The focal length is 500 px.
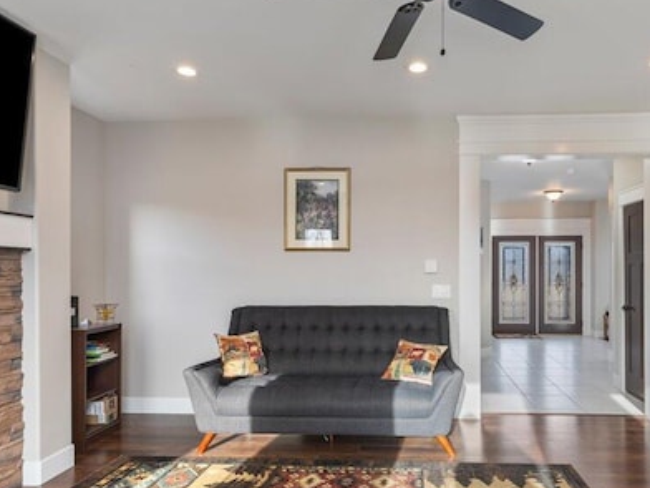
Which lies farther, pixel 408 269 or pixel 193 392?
pixel 408 269

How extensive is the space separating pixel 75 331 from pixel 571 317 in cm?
935

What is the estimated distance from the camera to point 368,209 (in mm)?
4401

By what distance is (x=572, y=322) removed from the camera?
9.87m

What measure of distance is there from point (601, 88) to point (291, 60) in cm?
225

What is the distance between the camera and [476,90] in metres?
3.70

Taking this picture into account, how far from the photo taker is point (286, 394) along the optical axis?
3.39 meters

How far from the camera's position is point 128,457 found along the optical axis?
11.4ft

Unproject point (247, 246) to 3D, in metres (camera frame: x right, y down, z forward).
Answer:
(-0.65, 0.03, 4.57)

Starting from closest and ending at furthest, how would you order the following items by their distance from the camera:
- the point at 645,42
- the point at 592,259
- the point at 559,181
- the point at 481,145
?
the point at 645,42 → the point at 481,145 → the point at 559,181 → the point at 592,259

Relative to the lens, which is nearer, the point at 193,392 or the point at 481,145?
the point at 193,392

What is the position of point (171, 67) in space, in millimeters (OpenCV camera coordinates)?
(-999, -1176, 3636)

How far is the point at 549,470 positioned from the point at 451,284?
5.73 ft

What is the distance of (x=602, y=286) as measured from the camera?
9.55m

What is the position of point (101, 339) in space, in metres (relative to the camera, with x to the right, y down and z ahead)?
(-1.75, 0.78, 4.25)

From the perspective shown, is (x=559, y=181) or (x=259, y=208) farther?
(x=559, y=181)

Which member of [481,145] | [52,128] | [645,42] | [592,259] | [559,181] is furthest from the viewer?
[592,259]

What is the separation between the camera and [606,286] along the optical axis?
31.2 ft

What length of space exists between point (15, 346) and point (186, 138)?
2262 millimetres

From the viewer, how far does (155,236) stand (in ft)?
15.5

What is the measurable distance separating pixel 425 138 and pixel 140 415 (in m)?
3.46

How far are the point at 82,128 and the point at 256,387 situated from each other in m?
2.74

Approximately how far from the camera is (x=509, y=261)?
33.8 feet
